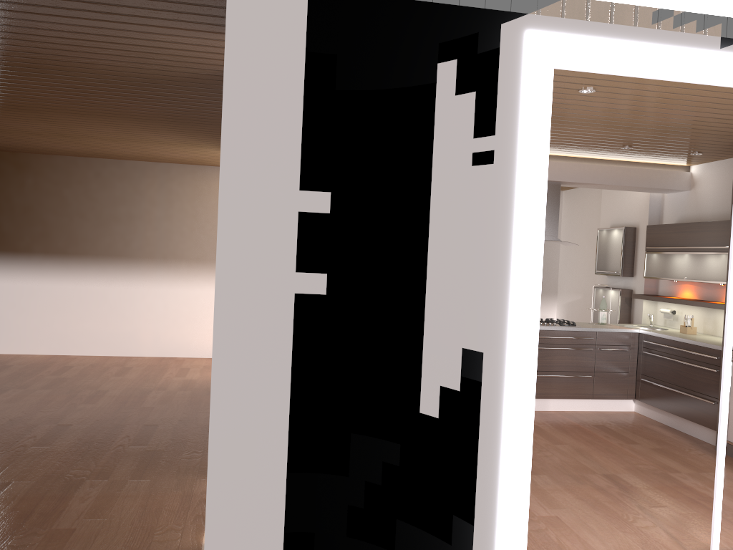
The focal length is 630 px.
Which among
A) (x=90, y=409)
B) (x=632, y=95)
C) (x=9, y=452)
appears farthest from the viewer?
(x=90, y=409)

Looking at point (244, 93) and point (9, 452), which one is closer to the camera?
point (244, 93)

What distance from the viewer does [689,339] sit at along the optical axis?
6078 mm

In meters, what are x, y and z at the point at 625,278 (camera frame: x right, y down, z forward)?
(3.18, 0.05, 7.81)

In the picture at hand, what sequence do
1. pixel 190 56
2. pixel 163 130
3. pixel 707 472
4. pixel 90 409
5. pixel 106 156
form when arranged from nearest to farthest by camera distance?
pixel 190 56, pixel 707 472, pixel 90 409, pixel 163 130, pixel 106 156

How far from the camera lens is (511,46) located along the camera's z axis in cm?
291

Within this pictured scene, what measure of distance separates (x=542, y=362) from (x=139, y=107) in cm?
458

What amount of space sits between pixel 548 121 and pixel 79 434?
4.33 meters

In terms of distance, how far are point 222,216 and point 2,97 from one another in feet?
11.9

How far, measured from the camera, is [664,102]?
434 cm

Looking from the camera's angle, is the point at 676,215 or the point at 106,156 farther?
the point at 106,156

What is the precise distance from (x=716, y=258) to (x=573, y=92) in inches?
114

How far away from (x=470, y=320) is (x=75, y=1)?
2.42 meters

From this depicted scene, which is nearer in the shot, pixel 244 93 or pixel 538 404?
pixel 244 93

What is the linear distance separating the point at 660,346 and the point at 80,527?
546 centimetres

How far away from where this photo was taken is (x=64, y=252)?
8.60m

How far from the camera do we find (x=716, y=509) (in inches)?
128

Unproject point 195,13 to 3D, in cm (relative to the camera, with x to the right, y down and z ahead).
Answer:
(-84, -128, 312)

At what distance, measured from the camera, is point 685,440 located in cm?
582

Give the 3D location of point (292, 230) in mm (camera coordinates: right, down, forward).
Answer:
(-324, -196, 2775)

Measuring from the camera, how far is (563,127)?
17.4 feet

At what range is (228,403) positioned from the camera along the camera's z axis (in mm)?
2756

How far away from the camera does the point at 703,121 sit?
15.9 feet
